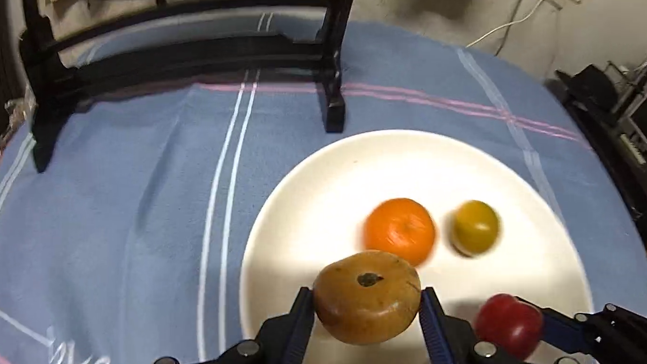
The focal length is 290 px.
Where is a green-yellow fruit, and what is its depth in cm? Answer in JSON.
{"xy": [475, 227], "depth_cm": 18.5}
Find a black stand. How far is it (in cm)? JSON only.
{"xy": [335, 61], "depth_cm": 23.7}
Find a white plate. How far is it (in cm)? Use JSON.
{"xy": [318, 183], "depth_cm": 18.7}
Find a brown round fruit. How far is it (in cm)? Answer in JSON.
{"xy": [366, 296], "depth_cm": 10.9}
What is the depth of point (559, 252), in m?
0.209
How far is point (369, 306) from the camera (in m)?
0.107
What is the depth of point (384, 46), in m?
0.351
